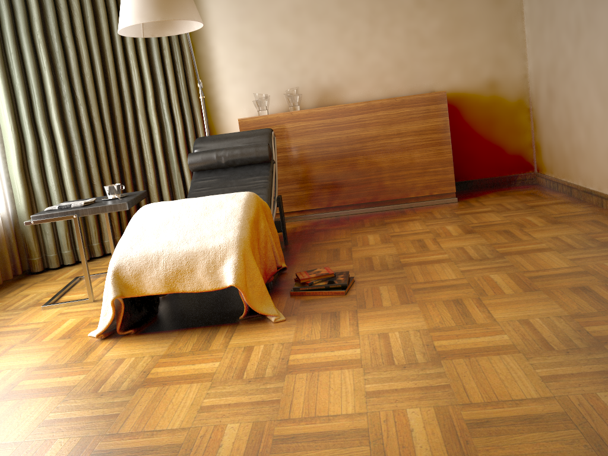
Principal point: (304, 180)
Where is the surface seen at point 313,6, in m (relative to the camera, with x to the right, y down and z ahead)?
(0.08, -1.51, 4.52)

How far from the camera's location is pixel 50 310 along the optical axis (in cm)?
284

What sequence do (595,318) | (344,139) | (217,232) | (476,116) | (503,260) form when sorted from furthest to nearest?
(476,116) > (344,139) > (503,260) > (217,232) > (595,318)

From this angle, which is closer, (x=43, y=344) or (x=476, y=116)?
(x=43, y=344)

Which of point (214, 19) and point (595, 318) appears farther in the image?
point (214, 19)

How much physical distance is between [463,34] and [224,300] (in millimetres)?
3150

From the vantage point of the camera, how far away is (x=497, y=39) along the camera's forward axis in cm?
446

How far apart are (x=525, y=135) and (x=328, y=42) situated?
1.90 m

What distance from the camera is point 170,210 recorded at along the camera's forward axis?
101 inches

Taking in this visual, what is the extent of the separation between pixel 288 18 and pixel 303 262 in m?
2.38

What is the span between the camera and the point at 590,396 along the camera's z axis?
4.70 ft

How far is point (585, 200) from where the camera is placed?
3.68m

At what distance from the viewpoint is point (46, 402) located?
1.81 meters

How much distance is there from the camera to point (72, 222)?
3809 millimetres

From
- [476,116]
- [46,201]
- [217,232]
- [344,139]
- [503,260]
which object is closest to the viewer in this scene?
[217,232]

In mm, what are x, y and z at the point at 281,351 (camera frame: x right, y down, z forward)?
(-83, 639, 1965)

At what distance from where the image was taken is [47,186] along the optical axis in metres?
3.76

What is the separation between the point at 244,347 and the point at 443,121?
2732 mm

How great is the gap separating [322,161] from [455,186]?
127 centimetres

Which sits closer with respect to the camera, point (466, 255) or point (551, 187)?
point (466, 255)

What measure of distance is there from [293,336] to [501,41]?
11.3 feet

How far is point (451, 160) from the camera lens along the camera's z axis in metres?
4.19

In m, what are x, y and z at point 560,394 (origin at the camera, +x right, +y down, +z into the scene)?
(0.72, 0.60, 1.46)
